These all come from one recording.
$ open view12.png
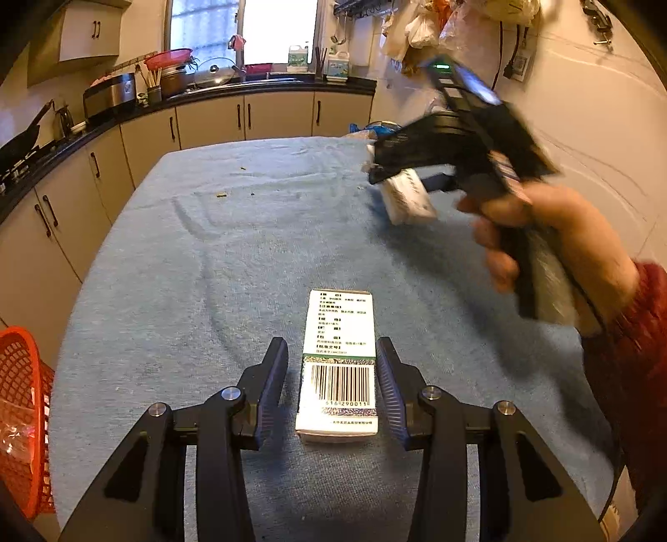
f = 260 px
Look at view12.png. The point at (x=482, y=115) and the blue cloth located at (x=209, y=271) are 0.227 m apart.
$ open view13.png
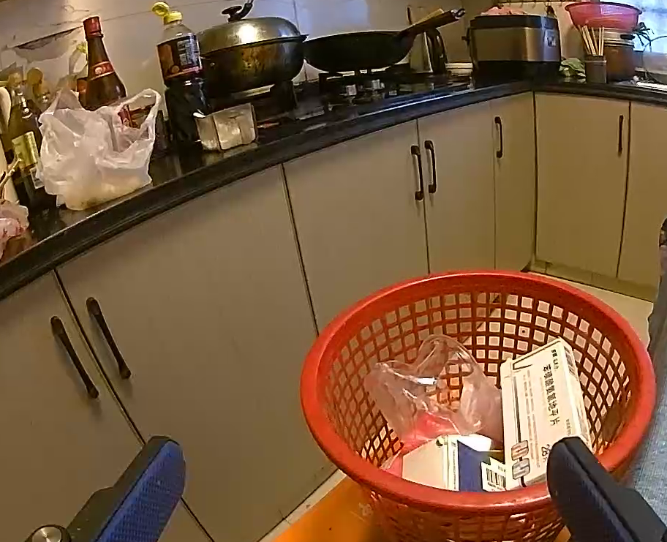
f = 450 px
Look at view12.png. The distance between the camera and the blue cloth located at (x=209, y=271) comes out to 0.191 m.
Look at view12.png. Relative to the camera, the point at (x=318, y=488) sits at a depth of 0.096 m.
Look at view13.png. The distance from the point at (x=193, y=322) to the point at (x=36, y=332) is 0.248 m.
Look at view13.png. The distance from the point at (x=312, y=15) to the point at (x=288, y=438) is 1.299 m.
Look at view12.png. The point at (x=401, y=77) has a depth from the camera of 0.899 m.
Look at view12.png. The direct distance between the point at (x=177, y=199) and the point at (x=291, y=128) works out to 1.195 m.
